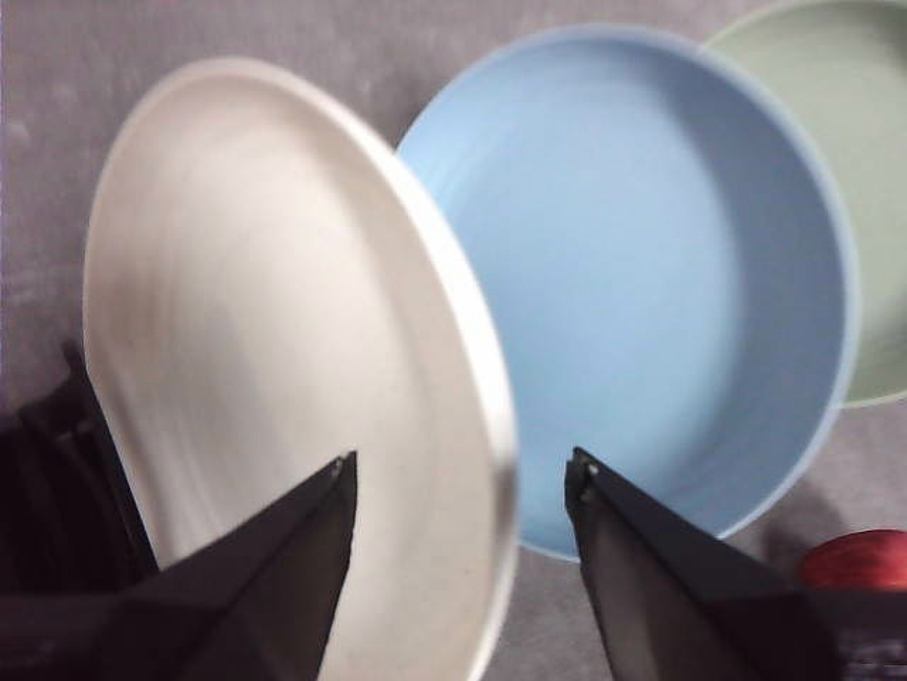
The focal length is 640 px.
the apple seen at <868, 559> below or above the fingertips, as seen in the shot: below
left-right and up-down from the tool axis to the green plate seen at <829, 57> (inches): 7 right, 4 up
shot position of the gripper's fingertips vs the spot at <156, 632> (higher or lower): higher
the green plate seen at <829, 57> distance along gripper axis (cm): 23
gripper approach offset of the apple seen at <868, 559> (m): 0.14
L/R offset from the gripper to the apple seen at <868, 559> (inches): 8 right
